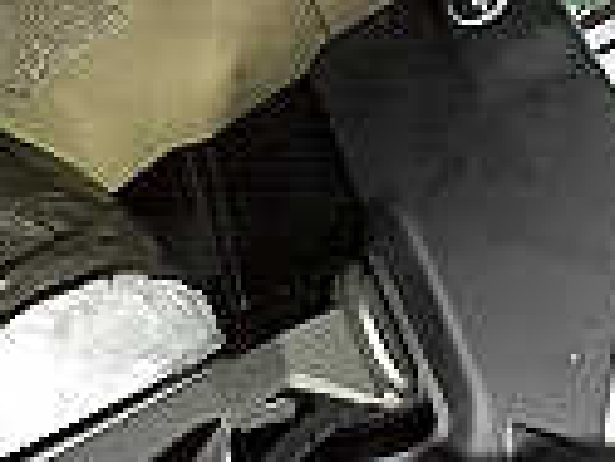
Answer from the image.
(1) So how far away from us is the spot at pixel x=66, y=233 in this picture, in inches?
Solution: 11.3 in
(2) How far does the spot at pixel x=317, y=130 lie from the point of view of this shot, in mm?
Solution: 468 mm
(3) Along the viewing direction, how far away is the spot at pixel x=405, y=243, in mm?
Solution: 413 mm
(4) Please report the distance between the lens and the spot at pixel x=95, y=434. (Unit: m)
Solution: 0.186 m
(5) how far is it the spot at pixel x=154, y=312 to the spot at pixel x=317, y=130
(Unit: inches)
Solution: 10.3 in
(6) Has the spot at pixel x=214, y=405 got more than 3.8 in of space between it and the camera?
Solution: Yes
